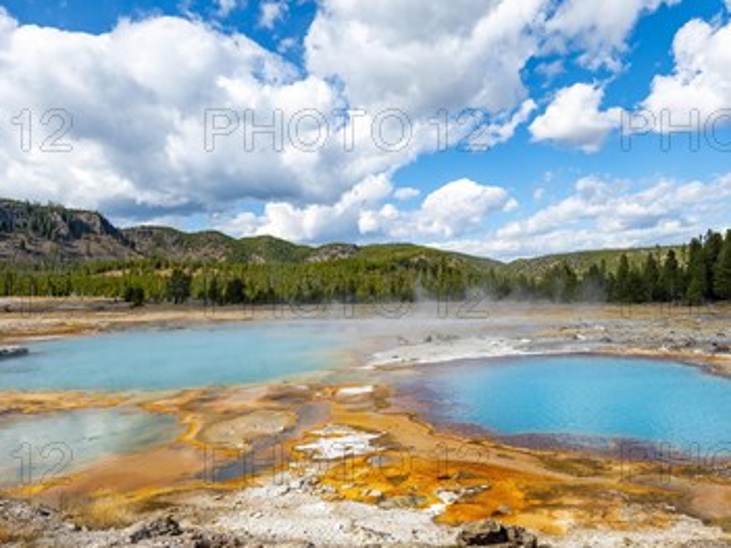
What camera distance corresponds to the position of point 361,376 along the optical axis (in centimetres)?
3092

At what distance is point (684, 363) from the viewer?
33.0m

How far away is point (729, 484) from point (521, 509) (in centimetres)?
563

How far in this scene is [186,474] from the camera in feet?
52.4

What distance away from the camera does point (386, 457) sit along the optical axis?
16.8m

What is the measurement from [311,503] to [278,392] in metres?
14.1

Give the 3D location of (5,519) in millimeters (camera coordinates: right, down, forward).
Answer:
(-6437, 4451, 10969)

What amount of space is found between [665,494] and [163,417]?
1784 centimetres

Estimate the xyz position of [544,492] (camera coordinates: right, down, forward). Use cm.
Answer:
(424, 518, 1344)

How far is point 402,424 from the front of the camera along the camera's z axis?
20667mm

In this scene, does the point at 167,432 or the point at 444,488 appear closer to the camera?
the point at 444,488

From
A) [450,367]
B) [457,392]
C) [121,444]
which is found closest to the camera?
[121,444]

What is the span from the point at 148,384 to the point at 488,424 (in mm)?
18902

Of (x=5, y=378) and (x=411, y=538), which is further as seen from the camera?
(x=5, y=378)

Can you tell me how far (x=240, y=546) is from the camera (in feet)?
33.0

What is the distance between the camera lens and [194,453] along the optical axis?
17.9 meters

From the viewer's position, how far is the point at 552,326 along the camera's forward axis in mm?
56713

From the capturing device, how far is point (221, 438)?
767 inches

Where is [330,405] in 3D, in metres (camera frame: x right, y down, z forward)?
(-1.39, 5.46, 24.26)

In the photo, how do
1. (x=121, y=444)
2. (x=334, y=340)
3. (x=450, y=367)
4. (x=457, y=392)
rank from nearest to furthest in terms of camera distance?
(x=121, y=444) < (x=457, y=392) < (x=450, y=367) < (x=334, y=340)

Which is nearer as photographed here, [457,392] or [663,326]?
[457,392]

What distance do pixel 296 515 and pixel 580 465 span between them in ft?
26.7

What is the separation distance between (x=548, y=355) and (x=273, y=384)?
18011 mm
